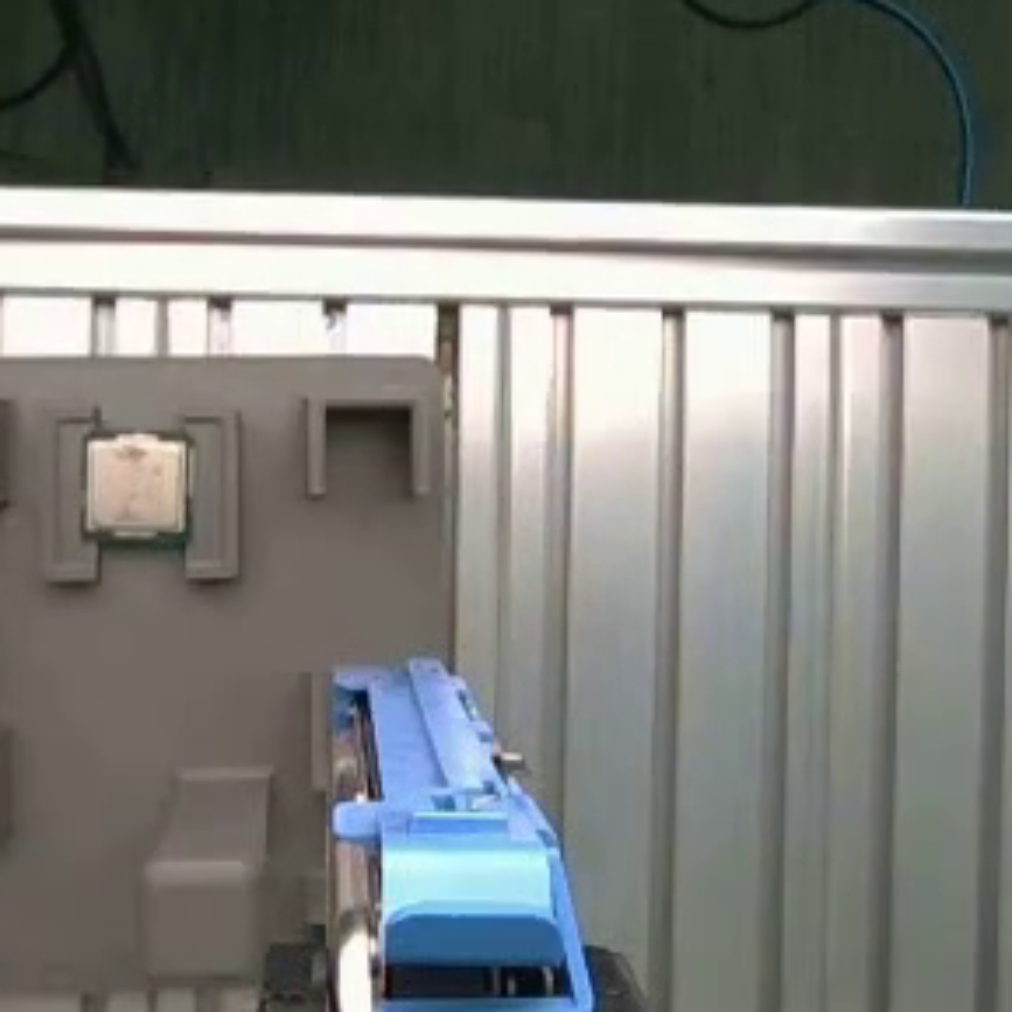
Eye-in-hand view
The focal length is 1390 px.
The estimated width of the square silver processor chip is 0.034 meters.
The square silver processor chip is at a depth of 0.461 meters.
